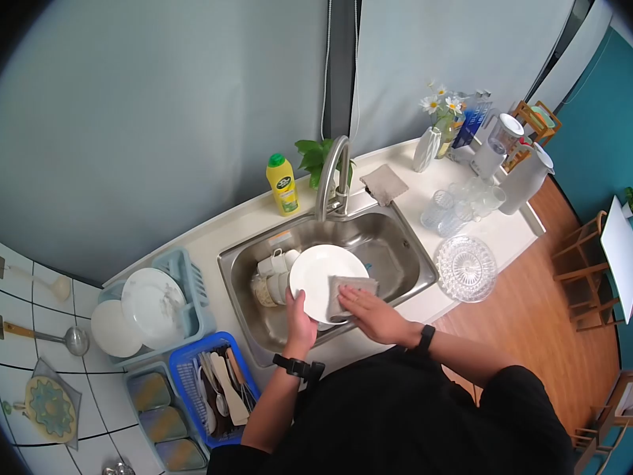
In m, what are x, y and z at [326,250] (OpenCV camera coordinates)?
(0.024, 0.032, 0.597)

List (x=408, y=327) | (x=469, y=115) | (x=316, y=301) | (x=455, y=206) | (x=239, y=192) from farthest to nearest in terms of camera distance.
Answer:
(x=239, y=192) → (x=469, y=115) → (x=455, y=206) → (x=316, y=301) → (x=408, y=327)

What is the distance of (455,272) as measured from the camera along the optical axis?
0.68m

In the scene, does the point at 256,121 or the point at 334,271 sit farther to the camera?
the point at 256,121

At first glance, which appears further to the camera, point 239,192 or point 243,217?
point 239,192

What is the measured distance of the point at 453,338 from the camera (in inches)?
15.39

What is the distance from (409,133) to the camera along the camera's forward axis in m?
0.99

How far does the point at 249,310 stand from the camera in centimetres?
83.9

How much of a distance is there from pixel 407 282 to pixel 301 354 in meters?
0.51

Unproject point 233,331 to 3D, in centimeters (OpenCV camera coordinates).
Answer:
(-24.6, 27.1, 64.9)

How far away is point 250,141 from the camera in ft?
2.54

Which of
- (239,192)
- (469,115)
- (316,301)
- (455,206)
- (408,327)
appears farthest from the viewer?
(239,192)

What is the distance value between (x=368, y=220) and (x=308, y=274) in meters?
0.34

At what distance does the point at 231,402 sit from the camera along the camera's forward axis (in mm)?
504

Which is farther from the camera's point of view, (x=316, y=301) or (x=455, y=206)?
(x=455, y=206)

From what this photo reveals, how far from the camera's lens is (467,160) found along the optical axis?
2.729ft

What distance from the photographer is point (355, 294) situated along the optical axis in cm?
53.2

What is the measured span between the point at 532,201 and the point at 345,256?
3.10m

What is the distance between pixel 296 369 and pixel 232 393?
0.24 metres

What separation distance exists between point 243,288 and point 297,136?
575mm

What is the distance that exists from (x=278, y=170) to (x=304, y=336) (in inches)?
15.99

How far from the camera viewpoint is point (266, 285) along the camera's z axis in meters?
0.80

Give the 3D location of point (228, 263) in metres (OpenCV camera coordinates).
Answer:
(-0.293, 0.083, 0.767)
